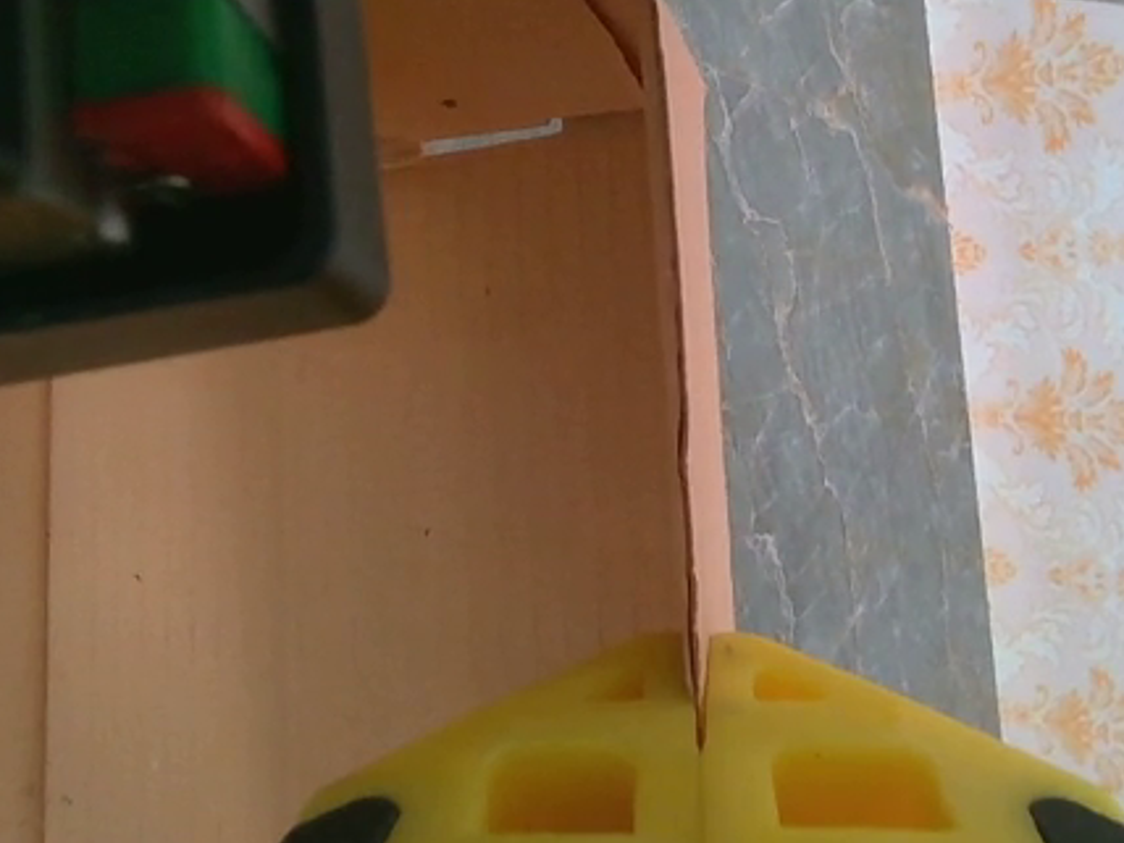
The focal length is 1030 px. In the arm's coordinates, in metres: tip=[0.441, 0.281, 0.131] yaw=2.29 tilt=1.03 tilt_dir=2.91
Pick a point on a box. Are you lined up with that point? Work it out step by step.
Box: at (164, 594)
Spot straight below the gripper: (247, 579)
Error right in the picture ≈ -0.006 m
Error up in the picture ≈ -0.002 m
Picture right, in the arm's axes = (cos(yaw), sin(yaw)) = (cos(2.29), sin(2.29)) = (-0.659, 0.752)
Picture up, in the arm's axes = (-sin(yaw), cos(yaw)) = (-0.752, -0.659)
Move = error right · picture right + error up · picture up = -0.006 · (-0.659, 0.752) + (-0.002) · (-0.752, -0.659) = (0.005, -0.003) m
New position = tip + move = (0.441, 0.281) + (0.005, -0.003) = (0.446, 0.278) m
Distance to move = √(0.005² + (-0.003)²) = 0.006 m
Lined up (within 0.02 m)? 0.006 < 0.02, so yes
